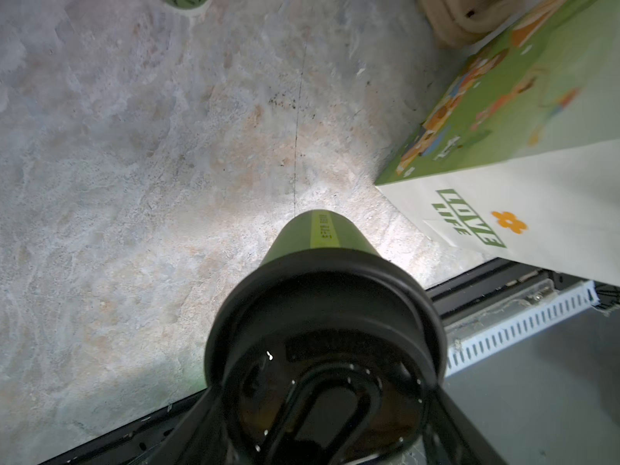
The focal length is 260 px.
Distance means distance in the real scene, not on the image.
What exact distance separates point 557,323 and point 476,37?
407 millimetres

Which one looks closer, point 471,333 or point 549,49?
point 549,49

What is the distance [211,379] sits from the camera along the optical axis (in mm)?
97

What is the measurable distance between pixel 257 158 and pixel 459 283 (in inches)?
12.80

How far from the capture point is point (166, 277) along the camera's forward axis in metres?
0.33

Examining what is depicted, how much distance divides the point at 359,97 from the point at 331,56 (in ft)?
0.19

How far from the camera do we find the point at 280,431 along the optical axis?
81mm

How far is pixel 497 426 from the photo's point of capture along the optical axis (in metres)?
0.39

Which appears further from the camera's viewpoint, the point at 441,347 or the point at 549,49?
the point at 549,49

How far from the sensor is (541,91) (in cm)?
16.0

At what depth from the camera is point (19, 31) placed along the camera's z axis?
29.4 centimetres

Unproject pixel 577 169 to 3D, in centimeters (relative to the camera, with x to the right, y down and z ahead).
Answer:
(12.9, -2.9, 12.0)

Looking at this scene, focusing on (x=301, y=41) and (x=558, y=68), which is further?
(x=301, y=41)

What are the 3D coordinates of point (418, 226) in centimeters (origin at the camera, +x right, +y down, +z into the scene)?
(14.9, -0.7, 35.1)

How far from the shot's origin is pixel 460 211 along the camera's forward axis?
0.23 meters

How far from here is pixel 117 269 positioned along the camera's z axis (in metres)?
0.32

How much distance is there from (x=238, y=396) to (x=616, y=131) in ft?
0.57
